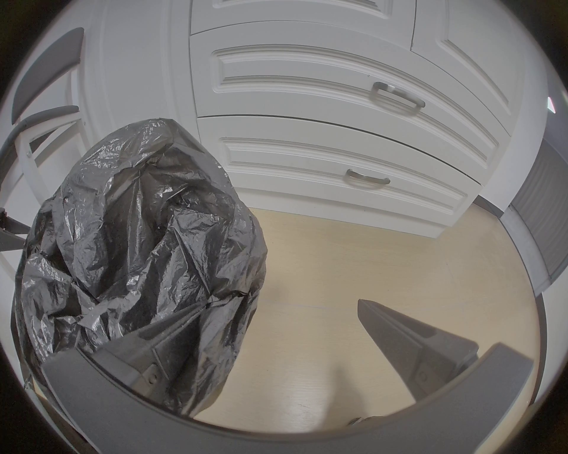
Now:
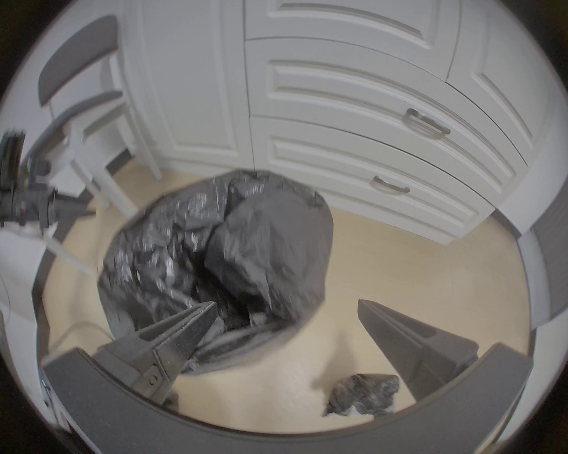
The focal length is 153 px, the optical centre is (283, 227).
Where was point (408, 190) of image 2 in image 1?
[388, 181]
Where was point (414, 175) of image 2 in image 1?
[392, 161]
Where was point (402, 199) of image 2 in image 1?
[382, 194]
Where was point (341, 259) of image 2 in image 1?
[323, 274]
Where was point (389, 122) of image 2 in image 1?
[354, 102]
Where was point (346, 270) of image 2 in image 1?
[332, 287]
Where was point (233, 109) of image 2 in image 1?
[180, 113]
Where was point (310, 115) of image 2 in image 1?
[262, 106]
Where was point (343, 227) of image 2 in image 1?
[319, 236]
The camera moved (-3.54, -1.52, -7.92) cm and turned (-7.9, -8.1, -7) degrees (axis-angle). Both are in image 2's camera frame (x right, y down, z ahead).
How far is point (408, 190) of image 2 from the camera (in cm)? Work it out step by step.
Match in image 1: (388, 181)
Lens distortion: too large to triangulate
Estimated depth ≈ 33.1 cm
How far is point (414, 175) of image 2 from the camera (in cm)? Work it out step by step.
Match in image 1: (392, 161)
Lens distortion: too large to triangulate
Estimated depth ≈ 30.0 cm
